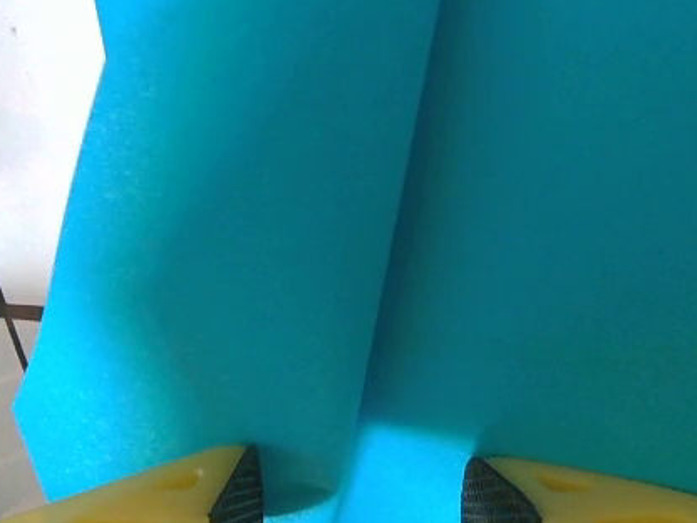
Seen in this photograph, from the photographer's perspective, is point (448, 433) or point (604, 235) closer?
point (604, 235)

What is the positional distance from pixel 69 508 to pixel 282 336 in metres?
0.031

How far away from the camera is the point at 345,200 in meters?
0.078

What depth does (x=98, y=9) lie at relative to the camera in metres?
0.098

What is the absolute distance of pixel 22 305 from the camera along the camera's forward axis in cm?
15.1

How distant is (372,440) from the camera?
9.5 cm

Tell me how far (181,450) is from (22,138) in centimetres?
6.8

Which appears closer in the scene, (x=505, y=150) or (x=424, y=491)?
(x=505, y=150)

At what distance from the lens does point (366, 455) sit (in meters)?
0.097

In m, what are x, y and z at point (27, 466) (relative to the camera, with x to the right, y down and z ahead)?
(-0.088, 0.056, 0.184)

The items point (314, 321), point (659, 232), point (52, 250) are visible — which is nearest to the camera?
point (659, 232)

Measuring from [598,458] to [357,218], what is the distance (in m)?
0.039

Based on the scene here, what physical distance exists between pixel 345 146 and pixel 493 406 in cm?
3.7

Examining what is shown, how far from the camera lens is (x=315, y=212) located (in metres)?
0.079

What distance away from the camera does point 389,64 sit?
7.0 cm

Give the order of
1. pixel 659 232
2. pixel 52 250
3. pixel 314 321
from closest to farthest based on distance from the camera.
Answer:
pixel 659 232 < pixel 314 321 < pixel 52 250

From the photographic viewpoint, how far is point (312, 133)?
0.248 ft

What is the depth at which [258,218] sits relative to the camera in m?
0.082

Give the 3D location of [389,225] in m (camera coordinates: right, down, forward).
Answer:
(0.005, -0.004, 0.078)

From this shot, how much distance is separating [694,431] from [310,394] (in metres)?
0.046

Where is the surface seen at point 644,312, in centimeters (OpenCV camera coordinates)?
(3.0, 0.5, 6.7)

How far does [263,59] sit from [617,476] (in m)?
0.063
